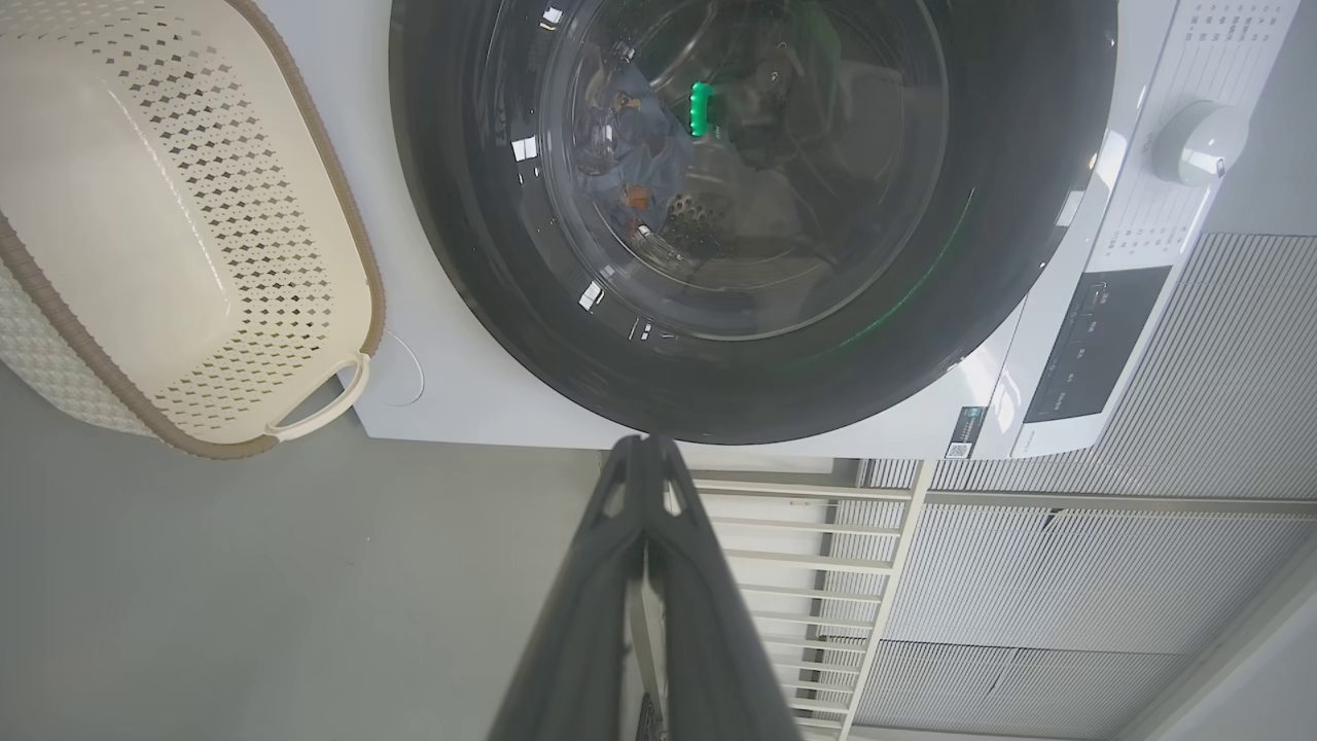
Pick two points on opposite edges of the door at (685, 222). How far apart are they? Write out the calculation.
Actual size ≈ 44.6 cm
Edges: (421, 222), (1056, 222)
Size in pixels = 1056 − 421 = 635 px
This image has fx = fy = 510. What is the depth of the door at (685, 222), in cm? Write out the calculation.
Depth = focal length × actual size / size in pixels = 510 × 44.6 / 635 = 35.8 cm
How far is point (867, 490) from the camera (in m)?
1.503
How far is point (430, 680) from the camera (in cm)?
74.4
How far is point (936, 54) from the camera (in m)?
0.317
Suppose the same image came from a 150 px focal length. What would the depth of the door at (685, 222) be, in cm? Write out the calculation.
Depth = focal length × actual size / size in pixels = 150 × 44.6 / 635 = 10.5 cm
